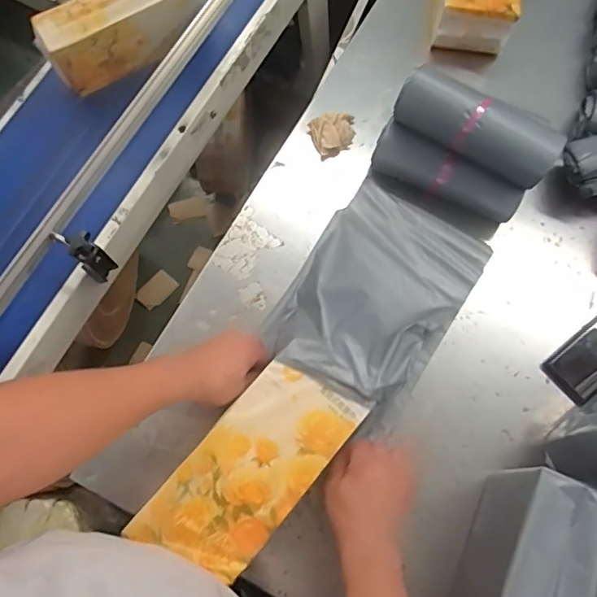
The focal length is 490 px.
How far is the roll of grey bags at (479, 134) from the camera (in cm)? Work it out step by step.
Endpoints: (402, 86), (553, 167)
Physical size ≈ 25.0 cm
Size in the image = √((553 − 402)² + (167 − 86)²) = 171 px
Depth = focal length × physical size ÷ size in the image = 490 × 25.0 ÷ 171 = 71.6 cm
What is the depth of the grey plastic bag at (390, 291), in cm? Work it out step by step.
Endpoints: (479, 239), (359, 435)
Physical size ≈ 32.5 cm
Size in the image = √((479 − 359)² + (435 − 239)²) = 230 px
Depth = focal length × physical size ÷ size in the image = 490 × 32.5 ÷ 230 = 69.2 cm
